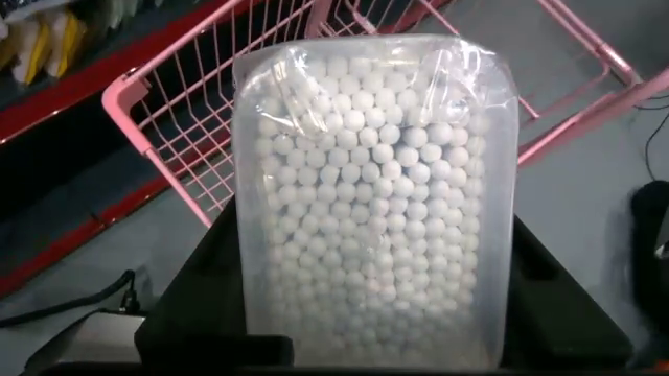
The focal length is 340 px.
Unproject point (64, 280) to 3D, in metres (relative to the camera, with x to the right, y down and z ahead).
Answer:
(-0.741, 0.252, 0.950)

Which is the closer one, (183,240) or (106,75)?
(106,75)

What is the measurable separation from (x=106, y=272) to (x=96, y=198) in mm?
211

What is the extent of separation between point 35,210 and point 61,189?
80 millimetres

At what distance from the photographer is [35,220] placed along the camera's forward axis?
907 mm

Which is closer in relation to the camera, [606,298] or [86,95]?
[86,95]

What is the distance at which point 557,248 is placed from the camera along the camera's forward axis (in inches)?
47.82

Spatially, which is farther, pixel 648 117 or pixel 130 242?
pixel 648 117

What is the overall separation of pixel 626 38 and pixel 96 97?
2141mm

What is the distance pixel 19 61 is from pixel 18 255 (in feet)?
1.956

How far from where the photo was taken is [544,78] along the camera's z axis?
4.885ft

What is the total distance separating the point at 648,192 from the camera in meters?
1.229

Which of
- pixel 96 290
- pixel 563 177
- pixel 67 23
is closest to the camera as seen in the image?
pixel 67 23

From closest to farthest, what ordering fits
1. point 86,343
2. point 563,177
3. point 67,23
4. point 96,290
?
point 67,23 < point 86,343 < point 96,290 < point 563,177

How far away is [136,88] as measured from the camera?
0.365 meters

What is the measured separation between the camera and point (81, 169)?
93.8 cm

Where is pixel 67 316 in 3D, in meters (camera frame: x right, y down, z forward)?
(-0.718, 0.347, 0.932)

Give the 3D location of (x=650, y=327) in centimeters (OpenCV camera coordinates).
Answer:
(111.4, 48.1, 119.7)

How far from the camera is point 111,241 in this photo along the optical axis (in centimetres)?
98.6

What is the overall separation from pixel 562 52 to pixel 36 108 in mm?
1866

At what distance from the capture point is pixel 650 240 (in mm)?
1180

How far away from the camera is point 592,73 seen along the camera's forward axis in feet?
4.998

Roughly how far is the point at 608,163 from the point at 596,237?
31.8 centimetres
